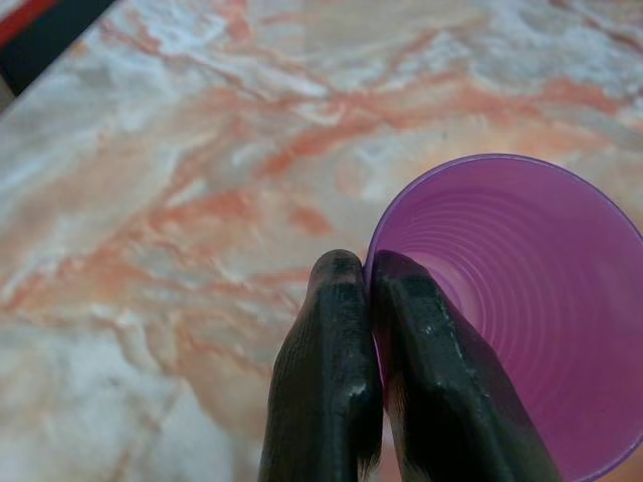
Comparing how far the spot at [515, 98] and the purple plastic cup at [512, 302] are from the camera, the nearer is the purple plastic cup at [512, 302].
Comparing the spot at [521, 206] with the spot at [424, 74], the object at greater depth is the spot at [424, 74].
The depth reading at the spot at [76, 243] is 9 inches.
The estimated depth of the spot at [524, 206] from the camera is 5 inches.
